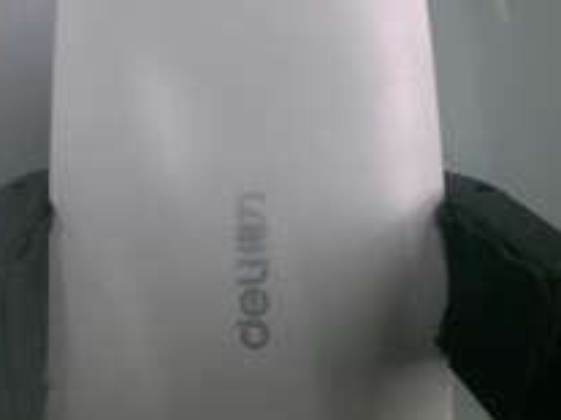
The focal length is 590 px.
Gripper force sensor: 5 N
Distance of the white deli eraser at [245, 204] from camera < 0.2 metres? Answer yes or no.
yes
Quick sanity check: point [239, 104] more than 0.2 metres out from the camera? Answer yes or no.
no
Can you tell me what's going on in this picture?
A pale, smooth object with a grey deli logo and Chinese characters sits between two dark gripper fingers against a plain greyish background.
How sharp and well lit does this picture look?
Dim and a bit blurry
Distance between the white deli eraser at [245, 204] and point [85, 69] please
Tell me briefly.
0.029 metres or so.
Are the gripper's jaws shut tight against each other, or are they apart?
Apart, with an object between them
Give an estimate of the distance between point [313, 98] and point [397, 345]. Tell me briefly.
roughly 0.034 metres
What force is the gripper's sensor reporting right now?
5 N
